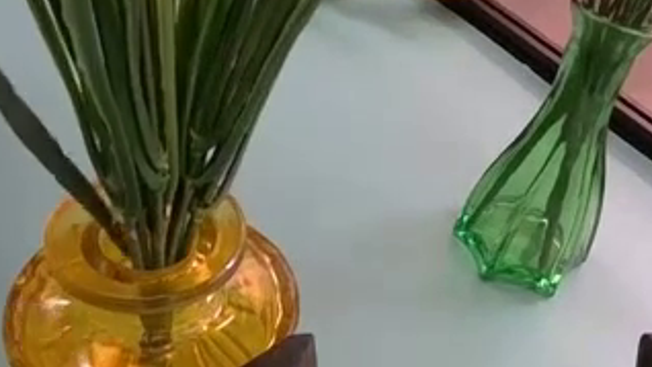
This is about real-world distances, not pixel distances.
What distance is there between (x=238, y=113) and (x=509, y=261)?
0.534ft

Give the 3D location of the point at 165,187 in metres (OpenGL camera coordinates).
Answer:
(-0.035, -0.001, -0.158)

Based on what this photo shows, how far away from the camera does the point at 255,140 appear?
360 mm

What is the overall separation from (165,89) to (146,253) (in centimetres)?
4.3

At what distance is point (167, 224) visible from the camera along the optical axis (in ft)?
0.54

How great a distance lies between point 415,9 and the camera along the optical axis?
495 millimetres

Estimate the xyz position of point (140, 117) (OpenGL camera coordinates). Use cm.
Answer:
(-3.7, 1.3, -14.5)

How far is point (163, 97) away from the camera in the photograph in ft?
0.48

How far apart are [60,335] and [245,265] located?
0.05m

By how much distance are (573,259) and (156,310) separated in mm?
187

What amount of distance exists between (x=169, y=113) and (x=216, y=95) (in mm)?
13

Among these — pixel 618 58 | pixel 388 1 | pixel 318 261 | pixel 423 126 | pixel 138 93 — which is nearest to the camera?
pixel 138 93

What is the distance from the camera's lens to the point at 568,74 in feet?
0.81

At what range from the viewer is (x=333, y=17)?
47.1 cm

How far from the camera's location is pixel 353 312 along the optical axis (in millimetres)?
278

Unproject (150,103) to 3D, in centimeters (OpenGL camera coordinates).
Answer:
(-3.5, 1.6, -14.5)

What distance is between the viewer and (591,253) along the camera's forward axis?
0.32m

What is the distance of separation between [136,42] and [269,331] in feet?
0.28

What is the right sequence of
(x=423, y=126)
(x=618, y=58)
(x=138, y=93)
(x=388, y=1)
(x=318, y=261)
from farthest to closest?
(x=388, y=1) → (x=423, y=126) → (x=318, y=261) → (x=618, y=58) → (x=138, y=93)

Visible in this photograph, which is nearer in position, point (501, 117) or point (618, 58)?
point (618, 58)

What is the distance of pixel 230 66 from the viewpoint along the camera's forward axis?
0.505 ft

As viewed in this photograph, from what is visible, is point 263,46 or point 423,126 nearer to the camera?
point 263,46

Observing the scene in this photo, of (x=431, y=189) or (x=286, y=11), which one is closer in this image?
(x=286, y=11)
